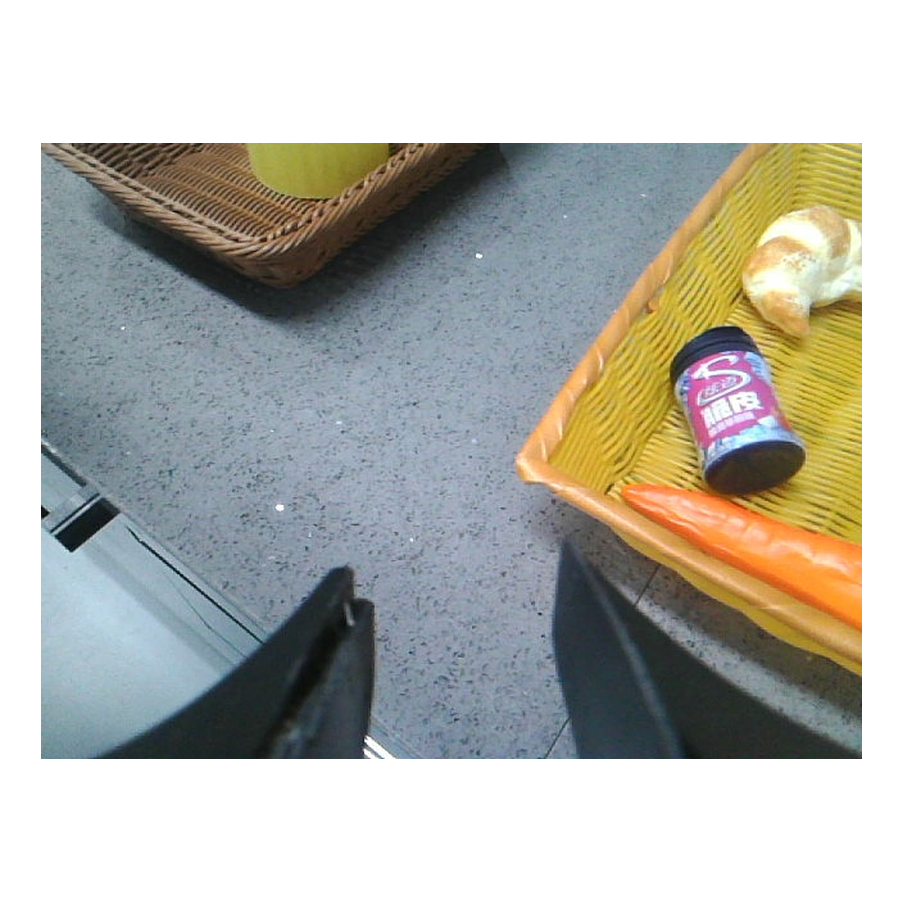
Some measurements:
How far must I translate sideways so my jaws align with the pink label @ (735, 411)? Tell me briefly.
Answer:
Probably 5.4 in to the right.
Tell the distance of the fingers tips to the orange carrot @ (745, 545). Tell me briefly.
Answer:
I'd put it at 8.5 in.
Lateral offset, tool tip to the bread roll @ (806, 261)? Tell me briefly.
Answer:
Maybe 8.3 in to the right.
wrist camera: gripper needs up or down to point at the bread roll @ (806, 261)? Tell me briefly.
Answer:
Up, as the camera sees it.
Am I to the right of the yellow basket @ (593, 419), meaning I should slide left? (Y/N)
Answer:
N
